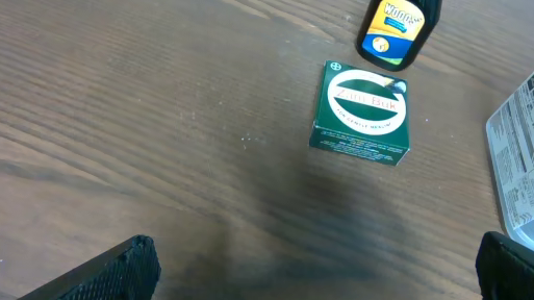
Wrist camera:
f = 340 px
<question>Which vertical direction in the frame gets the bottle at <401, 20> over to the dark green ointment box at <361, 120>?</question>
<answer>down</answer>
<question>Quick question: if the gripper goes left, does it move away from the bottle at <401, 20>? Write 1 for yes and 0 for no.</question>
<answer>1</answer>
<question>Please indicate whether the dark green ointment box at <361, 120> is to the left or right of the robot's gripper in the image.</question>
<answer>right</answer>
